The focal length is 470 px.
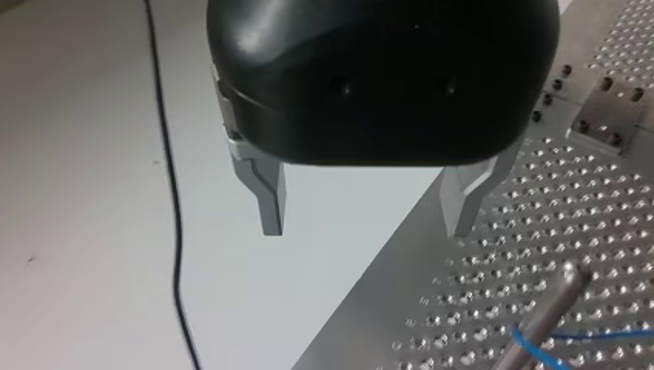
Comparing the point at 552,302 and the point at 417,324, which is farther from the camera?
the point at 417,324

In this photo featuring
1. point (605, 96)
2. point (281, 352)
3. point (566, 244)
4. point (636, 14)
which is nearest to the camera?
point (281, 352)

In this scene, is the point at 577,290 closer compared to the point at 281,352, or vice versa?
the point at 577,290

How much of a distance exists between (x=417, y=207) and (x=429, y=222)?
1.8 centimetres

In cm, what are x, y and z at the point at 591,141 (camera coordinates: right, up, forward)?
(24.1, 5.4, 43.8)

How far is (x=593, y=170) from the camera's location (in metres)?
0.421

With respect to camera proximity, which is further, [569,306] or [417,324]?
[417,324]

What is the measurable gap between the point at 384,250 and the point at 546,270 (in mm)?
123

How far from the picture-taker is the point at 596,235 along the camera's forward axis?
376 millimetres

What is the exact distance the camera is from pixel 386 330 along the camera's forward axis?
12.94 inches

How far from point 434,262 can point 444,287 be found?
0.022m

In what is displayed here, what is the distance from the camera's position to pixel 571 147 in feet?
1.439

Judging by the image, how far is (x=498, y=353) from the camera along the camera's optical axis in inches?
12.47

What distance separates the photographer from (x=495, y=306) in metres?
0.339

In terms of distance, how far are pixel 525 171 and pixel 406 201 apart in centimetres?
11.2

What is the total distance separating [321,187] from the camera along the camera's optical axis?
1.368 ft

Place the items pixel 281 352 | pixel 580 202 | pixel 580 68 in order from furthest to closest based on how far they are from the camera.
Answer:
pixel 580 68, pixel 580 202, pixel 281 352

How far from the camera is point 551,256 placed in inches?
14.33

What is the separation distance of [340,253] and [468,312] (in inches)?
4.13

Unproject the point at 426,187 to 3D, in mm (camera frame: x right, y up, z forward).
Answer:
(83, 11, 415)

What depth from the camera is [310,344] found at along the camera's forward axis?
323mm

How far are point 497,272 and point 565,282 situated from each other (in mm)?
181

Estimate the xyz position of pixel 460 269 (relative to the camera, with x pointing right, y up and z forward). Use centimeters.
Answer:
(9.8, -5.3, 35.9)
